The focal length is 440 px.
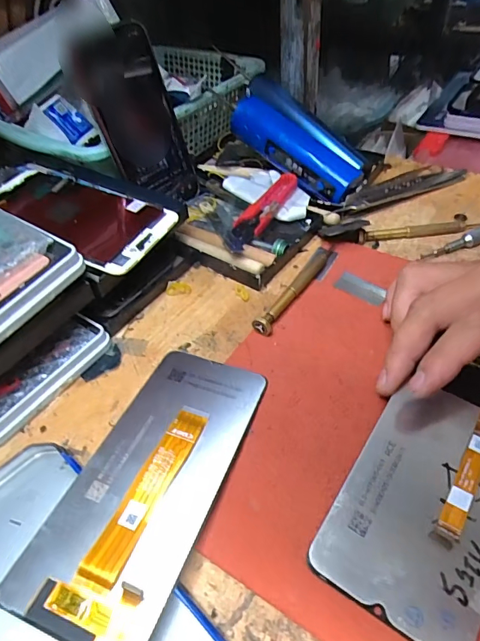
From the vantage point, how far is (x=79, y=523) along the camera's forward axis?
8.21 inches

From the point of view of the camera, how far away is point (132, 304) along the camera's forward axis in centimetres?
32.9

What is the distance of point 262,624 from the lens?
7.53 inches

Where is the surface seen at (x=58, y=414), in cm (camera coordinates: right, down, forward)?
(-11.4, 5.8, 27.3)

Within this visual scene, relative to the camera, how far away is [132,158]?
14.82 inches

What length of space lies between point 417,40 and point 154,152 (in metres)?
0.713

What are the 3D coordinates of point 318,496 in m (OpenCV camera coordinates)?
(0.040, 0.090, 0.223)

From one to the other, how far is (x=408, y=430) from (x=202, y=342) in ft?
0.476

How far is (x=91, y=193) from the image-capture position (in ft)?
1.118

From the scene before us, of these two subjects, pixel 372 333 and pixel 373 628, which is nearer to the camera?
pixel 373 628

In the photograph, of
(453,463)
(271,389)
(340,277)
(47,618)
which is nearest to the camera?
(47,618)

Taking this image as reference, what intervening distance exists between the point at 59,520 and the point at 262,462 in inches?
4.10

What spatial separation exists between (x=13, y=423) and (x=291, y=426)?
0.165 m

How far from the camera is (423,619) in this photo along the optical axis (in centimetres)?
18.0

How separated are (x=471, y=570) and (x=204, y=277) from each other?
25.4cm

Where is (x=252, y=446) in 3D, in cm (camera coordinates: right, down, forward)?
(0.7, 7.0, 24.2)

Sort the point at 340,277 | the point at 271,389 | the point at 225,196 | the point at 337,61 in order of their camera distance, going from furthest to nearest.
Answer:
1. the point at 337,61
2. the point at 225,196
3. the point at 340,277
4. the point at 271,389

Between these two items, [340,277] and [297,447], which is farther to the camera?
[340,277]

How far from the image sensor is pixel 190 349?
303 mm

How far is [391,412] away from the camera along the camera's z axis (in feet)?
0.777

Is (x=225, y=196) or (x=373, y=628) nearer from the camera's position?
(x=373, y=628)

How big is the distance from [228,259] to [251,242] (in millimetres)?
27

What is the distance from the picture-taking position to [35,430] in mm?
266
